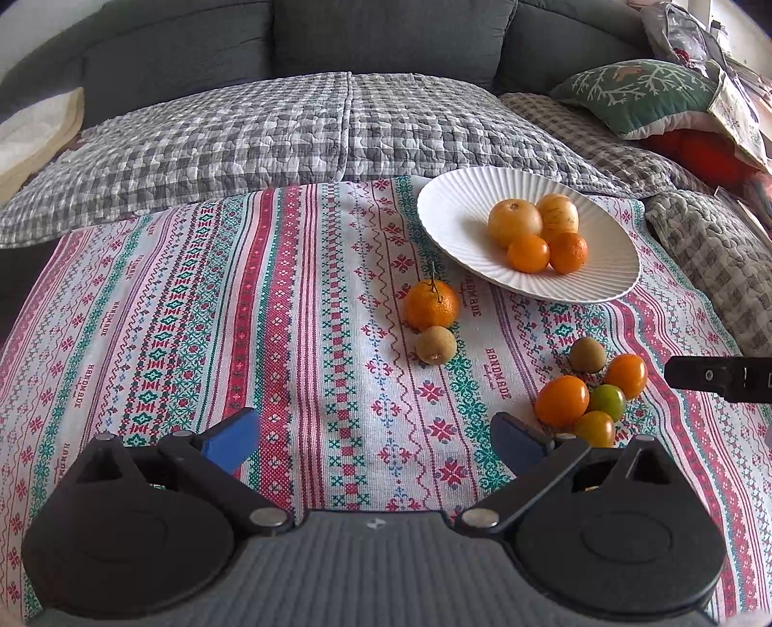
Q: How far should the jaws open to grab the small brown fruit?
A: About 2.7cm.
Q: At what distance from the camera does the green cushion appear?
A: About 38.9cm.
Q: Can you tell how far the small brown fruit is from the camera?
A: About 22.5cm.
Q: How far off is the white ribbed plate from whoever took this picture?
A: About 31.5cm.
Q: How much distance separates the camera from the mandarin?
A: About 23.6cm.
